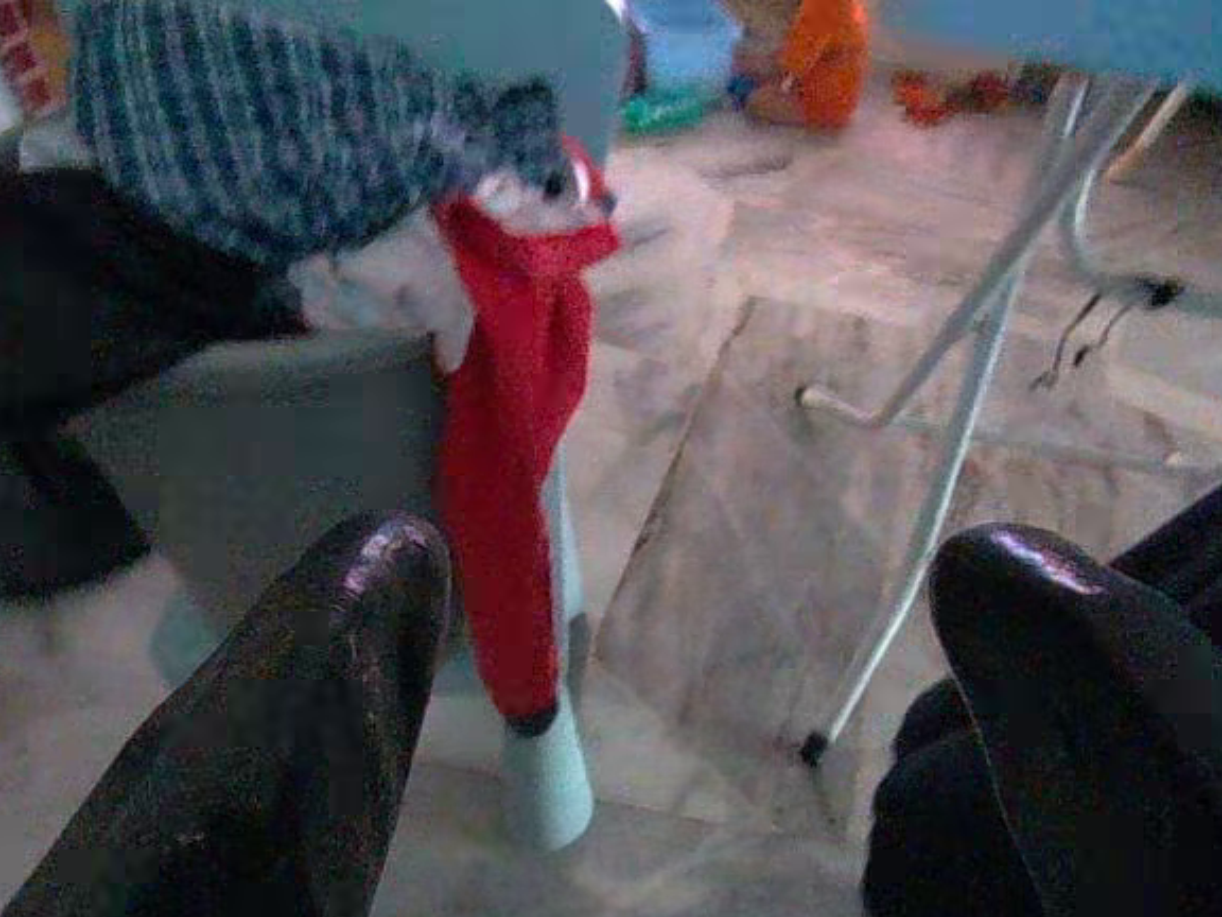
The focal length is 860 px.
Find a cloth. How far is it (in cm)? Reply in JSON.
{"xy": [283, 139], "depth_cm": 35.6}
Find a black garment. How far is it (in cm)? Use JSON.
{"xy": [183, 818], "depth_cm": 5.7}
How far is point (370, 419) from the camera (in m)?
0.378
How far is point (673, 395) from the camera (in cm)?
128.2
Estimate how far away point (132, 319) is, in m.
0.327
